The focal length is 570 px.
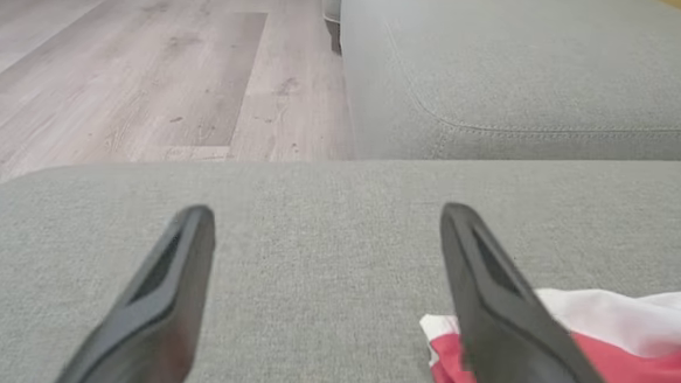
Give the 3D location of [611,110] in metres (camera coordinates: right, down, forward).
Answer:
(0.278, -0.084, 0.588)

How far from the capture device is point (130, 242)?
0.324 metres

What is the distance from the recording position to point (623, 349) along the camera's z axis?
0.742 ft

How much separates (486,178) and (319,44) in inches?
62.42

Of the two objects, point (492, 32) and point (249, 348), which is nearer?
point (249, 348)

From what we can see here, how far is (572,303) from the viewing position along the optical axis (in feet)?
0.814

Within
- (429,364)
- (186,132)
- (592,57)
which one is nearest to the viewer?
(429,364)

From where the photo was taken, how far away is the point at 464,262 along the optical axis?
0.092 m

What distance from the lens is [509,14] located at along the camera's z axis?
81.6 cm

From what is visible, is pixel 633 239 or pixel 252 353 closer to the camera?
pixel 252 353

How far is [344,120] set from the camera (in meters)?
1.381

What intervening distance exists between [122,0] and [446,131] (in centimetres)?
223.3

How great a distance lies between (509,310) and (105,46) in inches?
78.85

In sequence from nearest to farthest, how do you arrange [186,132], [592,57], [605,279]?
[605,279] < [592,57] < [186,132]

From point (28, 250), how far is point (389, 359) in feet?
0.711

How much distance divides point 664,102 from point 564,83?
101mm

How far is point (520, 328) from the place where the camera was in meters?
0.076

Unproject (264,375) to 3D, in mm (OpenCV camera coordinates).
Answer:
(-32, 76, 237)

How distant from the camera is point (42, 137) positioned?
126.0 centimetres

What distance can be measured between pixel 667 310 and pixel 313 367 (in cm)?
14.2

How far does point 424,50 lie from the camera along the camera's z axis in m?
0.740

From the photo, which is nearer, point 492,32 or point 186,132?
point 492,32

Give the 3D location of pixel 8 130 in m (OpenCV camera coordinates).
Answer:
(-0.768, -0.143, 1.288)
